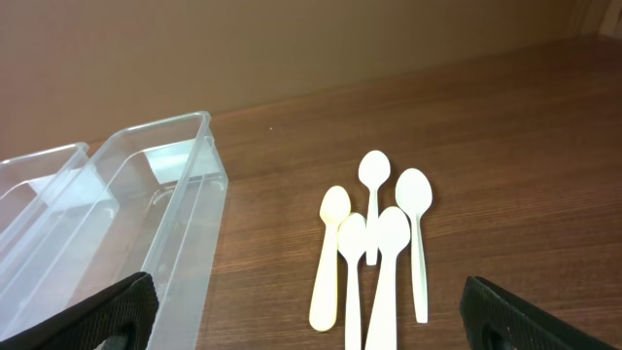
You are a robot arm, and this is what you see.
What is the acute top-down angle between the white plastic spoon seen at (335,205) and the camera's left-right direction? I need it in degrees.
78
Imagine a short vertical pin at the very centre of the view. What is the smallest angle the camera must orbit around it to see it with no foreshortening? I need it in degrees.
37
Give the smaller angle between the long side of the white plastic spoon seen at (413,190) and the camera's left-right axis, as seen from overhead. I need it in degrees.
85
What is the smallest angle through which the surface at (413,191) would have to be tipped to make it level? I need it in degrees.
12
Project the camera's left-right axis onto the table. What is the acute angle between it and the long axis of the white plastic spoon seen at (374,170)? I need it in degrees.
73
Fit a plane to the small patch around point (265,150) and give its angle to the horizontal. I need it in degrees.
0
